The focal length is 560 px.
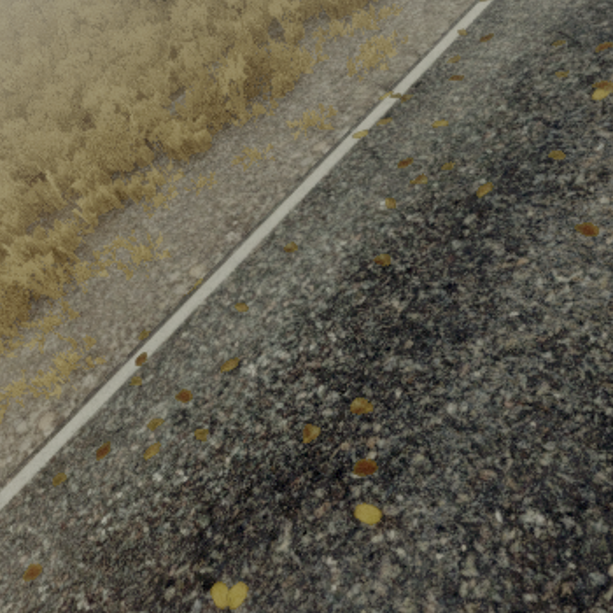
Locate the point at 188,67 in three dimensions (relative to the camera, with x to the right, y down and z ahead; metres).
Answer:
(-1.73, -3.45, 7.83)

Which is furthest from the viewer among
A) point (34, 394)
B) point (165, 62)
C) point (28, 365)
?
point (165, 62)

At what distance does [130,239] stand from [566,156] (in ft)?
13.9

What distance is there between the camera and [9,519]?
4053mm

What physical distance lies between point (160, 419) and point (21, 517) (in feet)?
4.21

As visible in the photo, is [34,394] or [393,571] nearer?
[393,571]

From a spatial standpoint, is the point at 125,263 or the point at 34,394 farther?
the point at 125,263

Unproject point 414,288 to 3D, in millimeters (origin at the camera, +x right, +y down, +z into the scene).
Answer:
(769, -144, 4356)

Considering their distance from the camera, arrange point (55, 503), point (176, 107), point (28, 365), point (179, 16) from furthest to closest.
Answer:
point (179, 16) → point (176, 107) → point (28, 365) → point (55, 503)

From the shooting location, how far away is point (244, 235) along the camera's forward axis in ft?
18.4

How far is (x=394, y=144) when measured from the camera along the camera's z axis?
5583 mm

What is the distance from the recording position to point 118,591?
3.46 metres

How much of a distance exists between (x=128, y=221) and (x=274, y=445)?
3.73 meters

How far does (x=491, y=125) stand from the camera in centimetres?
531

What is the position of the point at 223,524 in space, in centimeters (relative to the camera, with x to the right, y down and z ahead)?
(-55, 139, 356)

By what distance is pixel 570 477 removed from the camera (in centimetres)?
326

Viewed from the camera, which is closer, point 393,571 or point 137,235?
point 393,571

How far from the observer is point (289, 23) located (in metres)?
8.08

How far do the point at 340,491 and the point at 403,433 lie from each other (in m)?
0.53

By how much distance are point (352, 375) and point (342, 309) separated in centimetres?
62

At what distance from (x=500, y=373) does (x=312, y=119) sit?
3.91 meters

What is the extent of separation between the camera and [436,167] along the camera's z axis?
16.9ft

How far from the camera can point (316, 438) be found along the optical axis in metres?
3.78
